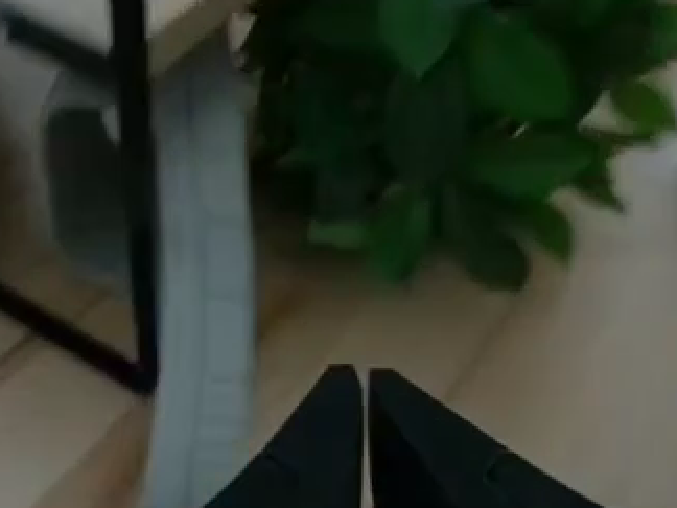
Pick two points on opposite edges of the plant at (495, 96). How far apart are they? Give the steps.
True size ≈ 16.2 cm
Edge pixels: (260, 96), (667, 96)
Apparent size = 667 - 260 = 407 px
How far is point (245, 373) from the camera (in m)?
0.191
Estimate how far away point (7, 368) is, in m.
0.268
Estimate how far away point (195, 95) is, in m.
0.221
